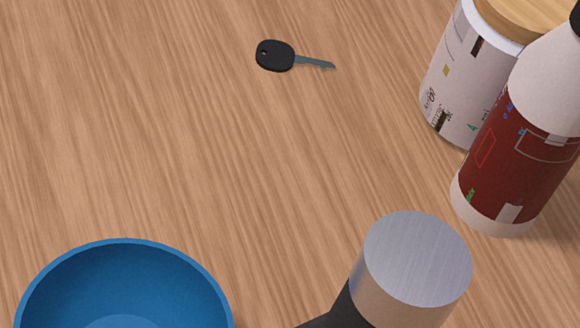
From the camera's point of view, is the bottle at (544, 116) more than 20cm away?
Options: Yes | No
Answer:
Yes
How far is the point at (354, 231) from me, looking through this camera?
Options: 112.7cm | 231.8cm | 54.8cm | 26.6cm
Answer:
54.8cm
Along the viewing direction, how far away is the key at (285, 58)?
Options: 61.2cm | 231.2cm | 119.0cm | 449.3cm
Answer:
61.2cm
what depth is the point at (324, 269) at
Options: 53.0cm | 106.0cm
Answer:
53.0cm
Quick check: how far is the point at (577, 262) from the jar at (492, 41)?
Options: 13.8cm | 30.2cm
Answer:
13.8cm
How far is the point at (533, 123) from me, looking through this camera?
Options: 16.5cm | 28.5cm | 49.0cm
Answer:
49.0cm
